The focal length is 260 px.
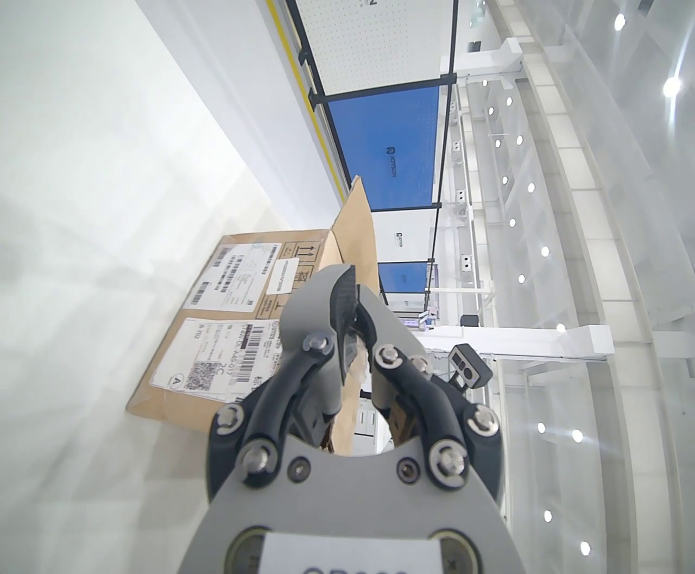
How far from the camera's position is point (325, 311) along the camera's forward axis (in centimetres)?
10.0

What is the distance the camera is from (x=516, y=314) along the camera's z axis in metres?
6.679

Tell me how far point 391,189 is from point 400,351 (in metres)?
3.215

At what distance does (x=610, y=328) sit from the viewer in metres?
4.806

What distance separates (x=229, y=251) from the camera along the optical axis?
33.6 centimetres

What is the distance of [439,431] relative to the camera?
0.066m

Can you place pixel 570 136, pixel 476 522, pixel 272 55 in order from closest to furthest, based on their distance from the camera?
pixel 476 522
pixel 272 55
pixel 570 136

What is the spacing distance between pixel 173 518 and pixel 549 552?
7638mm

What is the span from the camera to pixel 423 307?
21.868ft

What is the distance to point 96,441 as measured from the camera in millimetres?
210

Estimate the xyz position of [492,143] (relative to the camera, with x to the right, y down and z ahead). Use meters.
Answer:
(4.167, -4.343, 7.654)

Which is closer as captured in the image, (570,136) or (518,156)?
(570,136)

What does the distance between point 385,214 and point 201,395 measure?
135.89 inches

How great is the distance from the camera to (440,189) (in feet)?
9.806

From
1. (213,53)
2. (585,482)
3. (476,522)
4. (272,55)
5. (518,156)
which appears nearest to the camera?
(476,522)

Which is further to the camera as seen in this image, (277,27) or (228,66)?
(277,27)

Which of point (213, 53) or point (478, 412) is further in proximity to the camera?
point (213, 53)

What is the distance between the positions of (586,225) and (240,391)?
710.3cm

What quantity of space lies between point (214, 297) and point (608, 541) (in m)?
7.001

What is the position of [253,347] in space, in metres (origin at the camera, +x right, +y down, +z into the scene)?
(-0.098, 0.058, 0.250)

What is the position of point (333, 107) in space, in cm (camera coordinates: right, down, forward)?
(-18.7, -156.1, 220.4)

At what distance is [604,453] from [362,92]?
687.8 cm

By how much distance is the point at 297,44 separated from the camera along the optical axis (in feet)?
6.019
